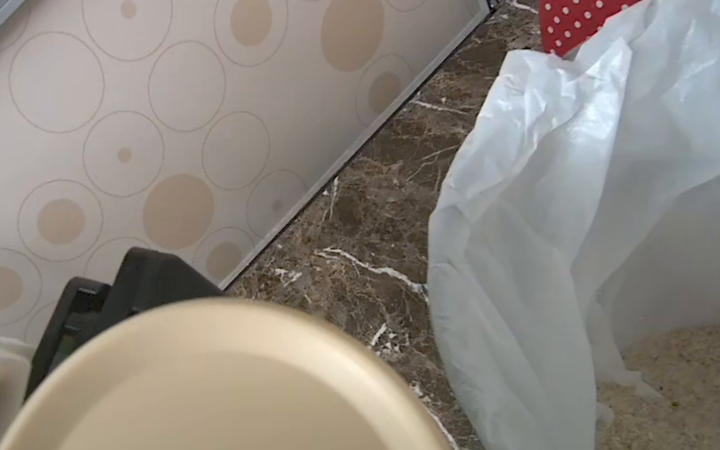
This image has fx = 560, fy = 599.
<question>Estimate the camera's range to the spot at pixel 382,306.
[1] 0.333 metres
[2] 0.629 metres</question>
<answer>2</answer>
<question>Along the viewing direction, how far away is the spot at pixel 387,147?
[1] 1.439 metres
[2] 0.782 metres
[3] 2.649 metres</question>
<answer>2</answer>
<question>Distance from camera to the spot at pixel 133,75 minus distance to the spot at pixel 370,374: what is it?
[1] 0.543 metres
[2] 1.354 metres
[3] 2.139 metres
[4] 0.857 metres</question>
<answer>1</answer>
<question>When you look at this photo, can you tell me which of the two, the spot at pixel 311,54 or the spot at pixel 208,391, is positioned farther away from the camera that took it?
[1] the spot at pixel 311,54
[2] the spot at pixel 208,391</question>
<answer>1</answer>
<question>Please tell me the depth of the spot at pixel 100,443 as seen from the camera.
[1] 0.081 metres
[2] 0.044 metres</question>
<answer>1</answer>
<question>Give the 3D distance separating the spot at pixel 370,374 and the spot at pixel 382,306.
[1] 0.546 metres
[2] 0.299 metres</question>
<answer>1</answer>
